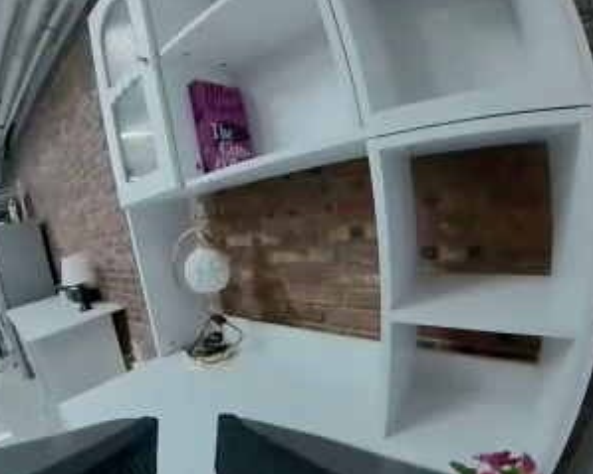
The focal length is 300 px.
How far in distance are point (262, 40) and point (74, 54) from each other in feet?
5.08

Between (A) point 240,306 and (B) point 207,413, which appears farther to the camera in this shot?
(A) point 240,306

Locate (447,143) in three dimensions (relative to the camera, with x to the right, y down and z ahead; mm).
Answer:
(232, -141, 462)

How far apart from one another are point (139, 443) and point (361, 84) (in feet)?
1.55

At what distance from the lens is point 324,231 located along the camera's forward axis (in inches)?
33.63

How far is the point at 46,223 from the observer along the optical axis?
2.11 metres

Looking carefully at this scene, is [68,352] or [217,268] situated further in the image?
[68,352]

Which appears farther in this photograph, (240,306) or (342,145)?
(240,306)

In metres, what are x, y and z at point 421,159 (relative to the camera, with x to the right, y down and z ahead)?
(0.285, -0.174, 0.698)

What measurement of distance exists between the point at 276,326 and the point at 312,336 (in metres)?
0.12

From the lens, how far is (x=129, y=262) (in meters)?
1.43

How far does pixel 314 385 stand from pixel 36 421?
2150mm

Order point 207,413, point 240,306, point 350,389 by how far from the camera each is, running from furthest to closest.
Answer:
point 240,306, point 350,389, point 207,413

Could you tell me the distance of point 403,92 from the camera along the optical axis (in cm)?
60.9

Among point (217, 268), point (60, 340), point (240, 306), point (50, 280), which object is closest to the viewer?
point (217, 268)

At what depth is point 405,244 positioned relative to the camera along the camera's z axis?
54.9cm

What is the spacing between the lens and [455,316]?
0.42 meters

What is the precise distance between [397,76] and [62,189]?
2.24 m

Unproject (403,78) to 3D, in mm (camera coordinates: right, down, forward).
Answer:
(228, -317, 603)

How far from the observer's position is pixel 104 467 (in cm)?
4.9

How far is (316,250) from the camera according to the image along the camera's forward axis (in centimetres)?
87.4

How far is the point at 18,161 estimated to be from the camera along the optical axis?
2358mm

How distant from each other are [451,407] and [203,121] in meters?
0.82
